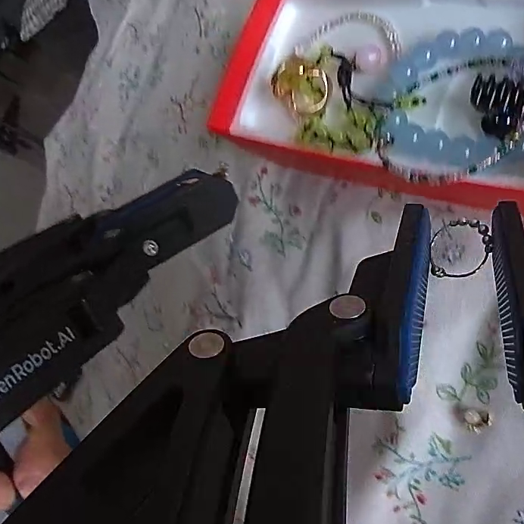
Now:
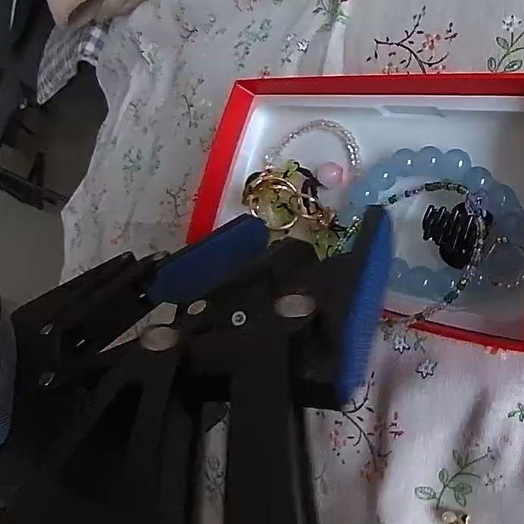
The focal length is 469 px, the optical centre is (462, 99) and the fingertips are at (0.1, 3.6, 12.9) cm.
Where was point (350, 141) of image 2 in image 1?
[389, 29]
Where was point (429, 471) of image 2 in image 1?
[451, 366]
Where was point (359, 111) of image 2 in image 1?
[399, 1]
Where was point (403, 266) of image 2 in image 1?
[444, 138]
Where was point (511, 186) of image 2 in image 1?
out of view
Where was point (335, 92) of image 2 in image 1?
out of view
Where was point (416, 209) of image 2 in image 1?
[458, 84]
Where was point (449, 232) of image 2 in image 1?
[498, 98]
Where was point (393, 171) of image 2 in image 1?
[435, 52]
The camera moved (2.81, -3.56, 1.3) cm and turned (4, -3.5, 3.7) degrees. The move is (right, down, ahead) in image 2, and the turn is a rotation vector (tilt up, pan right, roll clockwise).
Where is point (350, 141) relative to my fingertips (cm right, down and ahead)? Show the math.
Match in image 1: (389, 29)
Lens distortion: small
Corrected for the turn = (389, 29) rotated by (-4, 3.5, -3.7) degrees = (415, 66)
Parallax in y = 66 - 141 = -75 px
Pixels from centre = 66 - 99 = -33 px
Depth = (focal length * move down - pixels from centre * move ahead) / parallax = (469 * (-3.56) - (-33) * 1.3) / (-75) = (-1669.64 - (-42.9)) / (-75) = -1626.74 / (-75) = 21.7 cm
Right of the camera = (x - centre x) * depth / focal length = (350 - 462) * 21.7 / 469 = -5.2 cm
Down from the camera = (y - centre y) * depth / focal length = (141 - 99) * 21.7 / 469 = 1.9 cm
From the fingertips = (right, down, depth) - fingertips = (-5.2, 1.9, 21.7) - (0.1, 3.6, 12.9) = (-5.3, -1.7, 8.8) cm
Would closing now pinch that exact spot? no
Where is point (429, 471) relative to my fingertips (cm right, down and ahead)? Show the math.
Match in image 1: (451, 366)
Lens distortion: too large to triangulate
Estimated depth: about 15.5 cm
Right of the camera: about -1.4 cm
Down from the camera: about 16.1 cm
From the fingertips = (right, down, depth) - fingertips = (-1.4, 16.1, 15.5) - (0.1, 3.6, 12.9) = (-1.5, 12.5, 2.6) cm
Would closing now pinch that exact spot? no
